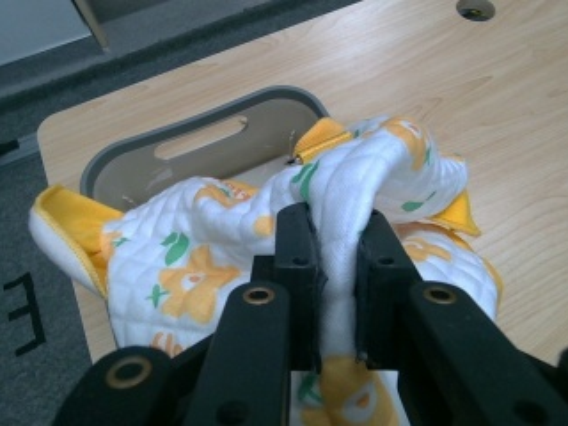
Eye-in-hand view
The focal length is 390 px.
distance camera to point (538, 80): 428 mm.
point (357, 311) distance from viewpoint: 87 mm.
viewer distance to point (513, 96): 419 mm.
